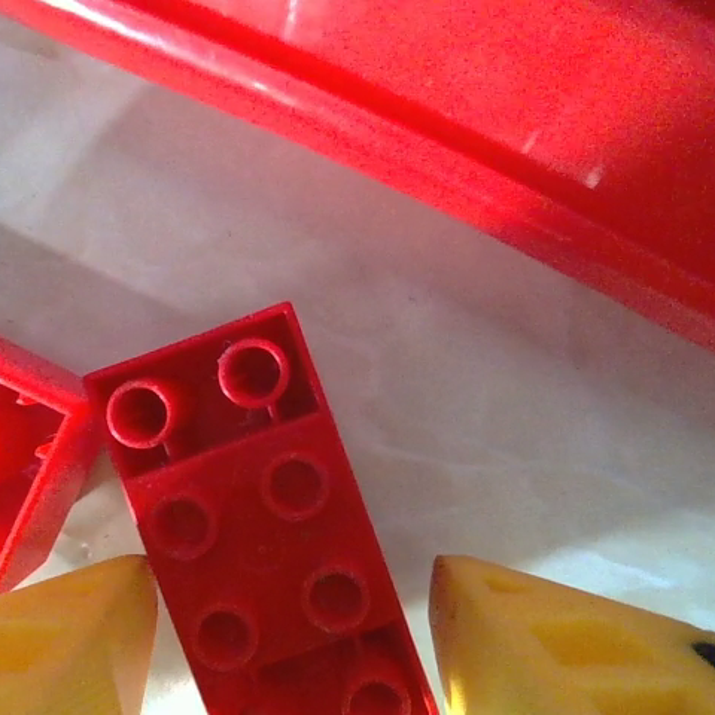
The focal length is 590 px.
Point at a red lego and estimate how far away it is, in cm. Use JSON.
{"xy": [225, 447], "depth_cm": 8.0}
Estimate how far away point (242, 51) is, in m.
0.066
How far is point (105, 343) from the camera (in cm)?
10.2
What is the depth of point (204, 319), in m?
0.101
